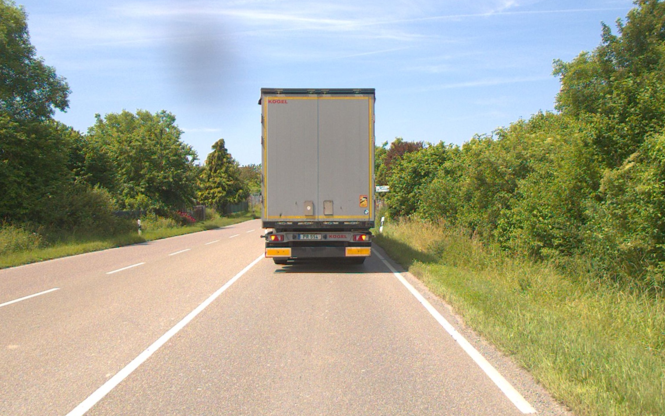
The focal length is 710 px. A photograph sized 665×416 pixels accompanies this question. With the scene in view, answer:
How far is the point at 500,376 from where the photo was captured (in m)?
6.42

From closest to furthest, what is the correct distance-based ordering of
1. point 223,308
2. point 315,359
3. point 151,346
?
point 315,359, point 151,346, point 223,308

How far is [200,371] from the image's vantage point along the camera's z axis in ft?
21.7

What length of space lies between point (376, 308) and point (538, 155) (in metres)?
12.4

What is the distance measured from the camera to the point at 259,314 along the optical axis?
9977 millimetres

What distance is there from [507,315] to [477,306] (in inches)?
29.4

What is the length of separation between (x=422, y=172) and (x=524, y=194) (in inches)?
679

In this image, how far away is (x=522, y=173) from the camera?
22450 mm

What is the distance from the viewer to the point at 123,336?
27.3 ft

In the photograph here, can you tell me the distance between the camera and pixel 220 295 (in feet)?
39.6

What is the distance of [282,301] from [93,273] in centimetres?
720

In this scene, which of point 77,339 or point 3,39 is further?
point 3,39

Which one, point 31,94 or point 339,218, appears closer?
point 339,218

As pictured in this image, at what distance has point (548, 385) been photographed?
19.6 ft

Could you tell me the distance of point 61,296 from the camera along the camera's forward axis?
12120 millimetres

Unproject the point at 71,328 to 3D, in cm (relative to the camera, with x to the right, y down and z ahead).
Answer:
(-326, 143, 890)

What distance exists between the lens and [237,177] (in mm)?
72093

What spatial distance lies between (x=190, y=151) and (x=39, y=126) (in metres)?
21.4

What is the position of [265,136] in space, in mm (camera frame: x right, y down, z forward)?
(-1467, -1490, 15497)

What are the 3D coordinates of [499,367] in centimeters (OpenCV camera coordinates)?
(159, 145, 678)

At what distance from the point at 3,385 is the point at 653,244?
29.0 ft

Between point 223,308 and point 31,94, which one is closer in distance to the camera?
point 223,308

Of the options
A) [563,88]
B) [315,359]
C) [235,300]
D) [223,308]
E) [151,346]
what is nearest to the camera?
[315,359]
